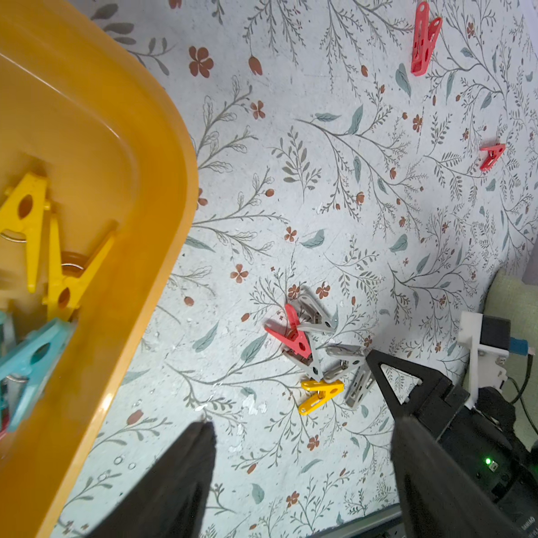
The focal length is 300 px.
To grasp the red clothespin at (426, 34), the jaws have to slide right.
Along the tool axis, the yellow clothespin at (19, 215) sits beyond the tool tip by 7.9cm.
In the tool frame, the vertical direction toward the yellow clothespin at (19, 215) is up.
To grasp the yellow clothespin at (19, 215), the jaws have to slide left.
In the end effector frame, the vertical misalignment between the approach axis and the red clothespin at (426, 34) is 14.6cm up.
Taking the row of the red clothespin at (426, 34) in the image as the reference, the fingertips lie below it.
